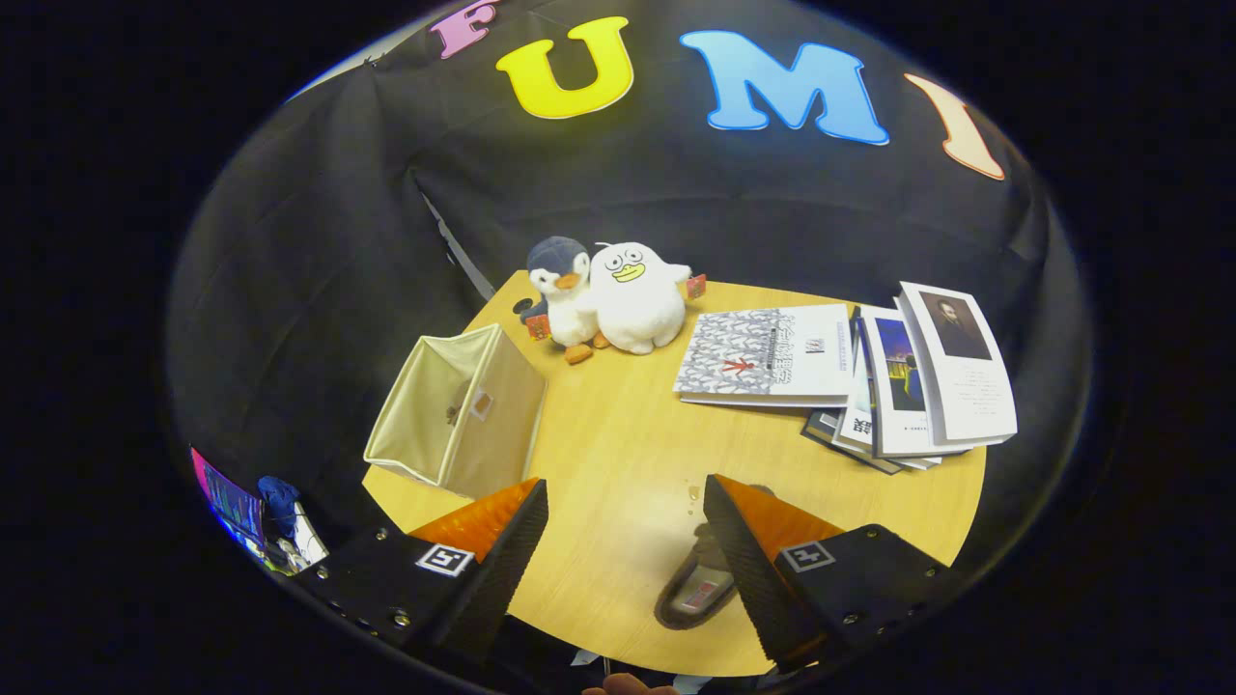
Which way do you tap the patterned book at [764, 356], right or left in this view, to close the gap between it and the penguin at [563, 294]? left
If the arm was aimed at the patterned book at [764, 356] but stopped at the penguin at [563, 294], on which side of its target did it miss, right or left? left
